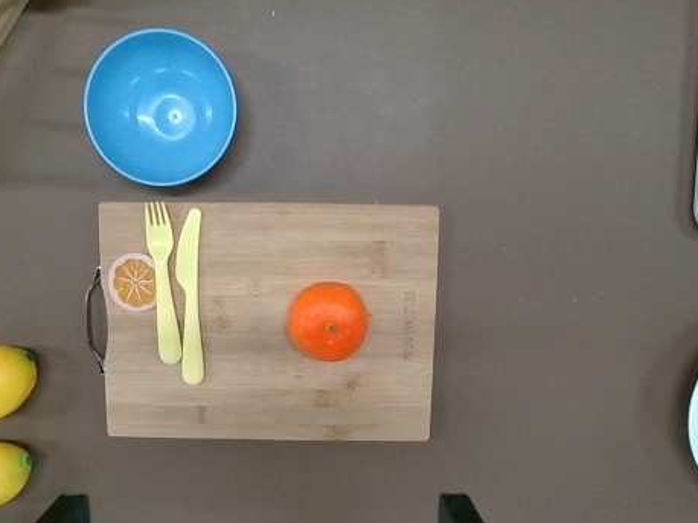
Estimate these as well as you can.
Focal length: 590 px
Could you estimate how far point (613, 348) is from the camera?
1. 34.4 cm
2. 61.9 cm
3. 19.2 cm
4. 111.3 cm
2
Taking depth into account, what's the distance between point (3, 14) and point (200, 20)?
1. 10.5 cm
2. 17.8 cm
2
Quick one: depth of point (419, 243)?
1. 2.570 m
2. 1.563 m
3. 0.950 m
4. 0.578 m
4
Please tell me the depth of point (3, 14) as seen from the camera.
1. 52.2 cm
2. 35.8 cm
1
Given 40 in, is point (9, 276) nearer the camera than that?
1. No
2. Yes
2
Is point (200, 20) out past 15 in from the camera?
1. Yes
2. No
1
